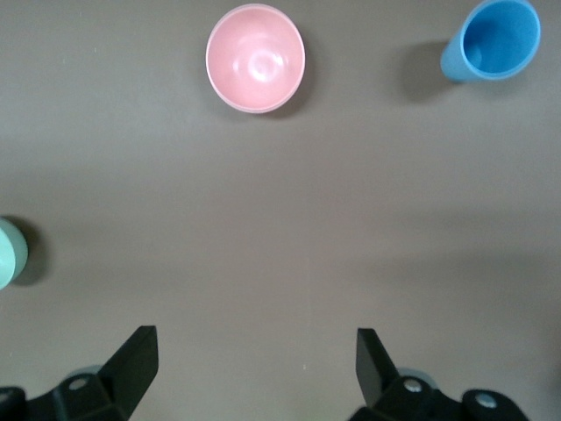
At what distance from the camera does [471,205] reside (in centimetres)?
51.5

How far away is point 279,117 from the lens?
519 millimetres

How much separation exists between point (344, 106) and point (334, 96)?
0.83 inches

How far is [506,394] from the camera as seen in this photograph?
1.886 feet

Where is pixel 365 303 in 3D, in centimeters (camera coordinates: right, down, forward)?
(13.8, 15.2, 56.7)

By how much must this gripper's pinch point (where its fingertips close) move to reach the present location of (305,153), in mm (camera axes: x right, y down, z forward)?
(46, -151, 362)

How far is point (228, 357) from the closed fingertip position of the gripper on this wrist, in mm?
506

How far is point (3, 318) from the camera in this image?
0.652 metres

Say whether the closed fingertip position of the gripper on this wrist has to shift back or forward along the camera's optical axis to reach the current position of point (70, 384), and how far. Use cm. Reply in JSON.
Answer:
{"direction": "back", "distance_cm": 6.1}

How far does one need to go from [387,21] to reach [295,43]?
0.453ft

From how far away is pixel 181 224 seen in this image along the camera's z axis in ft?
1.876

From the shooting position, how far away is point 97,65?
1.740 ft

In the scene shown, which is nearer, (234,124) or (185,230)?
(234,124)

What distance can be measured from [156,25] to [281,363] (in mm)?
594

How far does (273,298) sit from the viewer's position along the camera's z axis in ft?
1.913

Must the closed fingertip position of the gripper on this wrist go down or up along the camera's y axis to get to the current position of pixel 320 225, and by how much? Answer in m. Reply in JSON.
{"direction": "up", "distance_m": 0.037}

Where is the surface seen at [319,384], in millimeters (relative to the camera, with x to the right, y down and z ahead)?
(66, 312, 609)

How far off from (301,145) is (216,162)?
0.137m

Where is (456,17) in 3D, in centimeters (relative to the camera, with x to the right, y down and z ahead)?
(24.0, -27.0, 46.5)

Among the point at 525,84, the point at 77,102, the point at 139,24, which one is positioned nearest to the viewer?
the point at 525,84

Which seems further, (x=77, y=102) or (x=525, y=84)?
(x=77, y=102)

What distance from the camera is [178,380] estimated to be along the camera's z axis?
640 mm

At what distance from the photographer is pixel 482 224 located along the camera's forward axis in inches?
20.45

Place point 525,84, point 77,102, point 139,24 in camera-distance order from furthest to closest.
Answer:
point 77,102, point 139,24, point 525,84

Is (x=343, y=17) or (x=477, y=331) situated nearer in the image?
(x=343, y=17)

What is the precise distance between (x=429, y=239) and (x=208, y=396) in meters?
0.495

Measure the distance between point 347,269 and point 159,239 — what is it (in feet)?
1.056
